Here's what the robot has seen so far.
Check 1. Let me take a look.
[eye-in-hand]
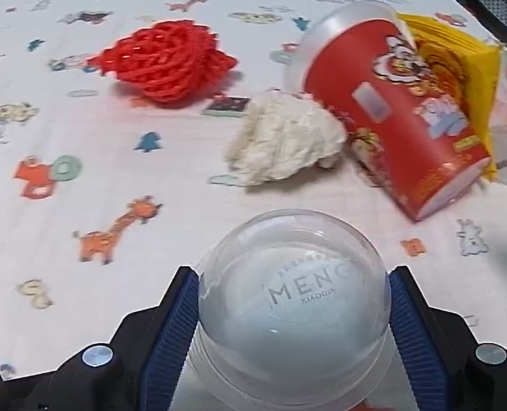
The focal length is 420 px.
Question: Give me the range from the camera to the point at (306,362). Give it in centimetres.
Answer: The estimated depth of the point at (306,362) from the camera is 9.9 cm.

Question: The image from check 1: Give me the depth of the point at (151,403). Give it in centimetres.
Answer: Judging by eye, the point at (151,403) is 7.6 cm from the camera.

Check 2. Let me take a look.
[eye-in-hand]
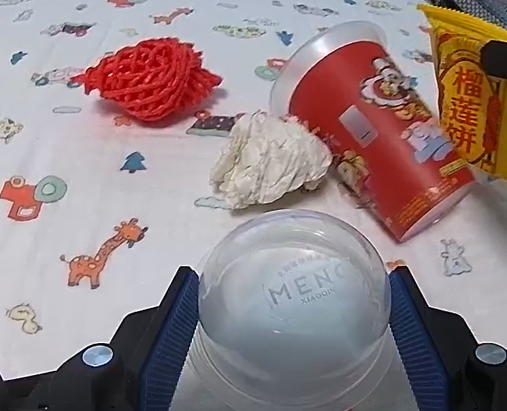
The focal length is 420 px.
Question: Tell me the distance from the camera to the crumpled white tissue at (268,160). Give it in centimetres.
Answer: The depth at the crumpled white tissue at (268,160) is 21.2 cm.

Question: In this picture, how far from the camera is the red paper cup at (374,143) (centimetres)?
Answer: From where the picture was taken, the red paper cup at (374,143) is about 21.0 cm away.

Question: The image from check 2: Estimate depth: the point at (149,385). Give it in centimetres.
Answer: The point at (149,385) appears at a camera distance of 7.7 cm.

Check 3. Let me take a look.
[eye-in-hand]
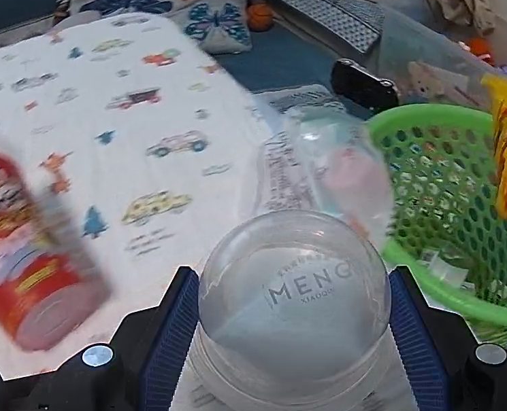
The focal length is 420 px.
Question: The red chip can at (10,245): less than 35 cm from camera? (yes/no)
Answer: Yes

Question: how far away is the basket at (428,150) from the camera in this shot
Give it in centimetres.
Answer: The depth at the basket at (428,150) is 43.7 cm.

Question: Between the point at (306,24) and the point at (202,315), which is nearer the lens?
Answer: Comparing how far the point at (202,315) and the point at (306,24) are from the camera, the nearer is the point at (202,315).

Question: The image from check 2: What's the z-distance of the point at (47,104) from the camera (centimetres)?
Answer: In camera coordinates, the point at (47,104) has a depth of 28.7 cm.

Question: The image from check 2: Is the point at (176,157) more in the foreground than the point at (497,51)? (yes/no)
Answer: No

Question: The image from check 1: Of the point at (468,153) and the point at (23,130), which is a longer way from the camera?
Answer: Ranking the point at (468,153) and the point at (23,130) by depth, the farther comes out as the point at (23,130).

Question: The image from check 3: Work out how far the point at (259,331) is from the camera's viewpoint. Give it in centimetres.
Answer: The point at (259,331) is at a depth of 11.0 cm.

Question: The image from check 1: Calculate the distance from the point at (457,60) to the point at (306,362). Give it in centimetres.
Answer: The distance from the point at (457,60) to the point at (306,362) is 18.6 cm.

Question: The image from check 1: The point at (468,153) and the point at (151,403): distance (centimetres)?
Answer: Going straight from the point at (468,153) to the point at (151,403) covers 18.4 cm.

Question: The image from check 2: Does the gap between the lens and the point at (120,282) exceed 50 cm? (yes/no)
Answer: No

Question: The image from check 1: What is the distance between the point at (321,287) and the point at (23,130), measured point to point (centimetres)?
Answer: The point at (321,287) and the point at (23,130) sit about 24.9 cm from each other.

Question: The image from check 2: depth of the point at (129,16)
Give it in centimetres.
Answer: The depth of the point at (129,16) is 39.0 cm.

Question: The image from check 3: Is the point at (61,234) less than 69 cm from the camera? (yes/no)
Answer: Yes

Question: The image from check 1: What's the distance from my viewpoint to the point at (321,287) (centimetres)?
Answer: In camera coordinates, the point at (321,287) has a depth of 10.2 cm.

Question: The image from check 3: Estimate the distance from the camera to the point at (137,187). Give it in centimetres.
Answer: From the lens, the point at (137,187) is about 31.4 cm away.

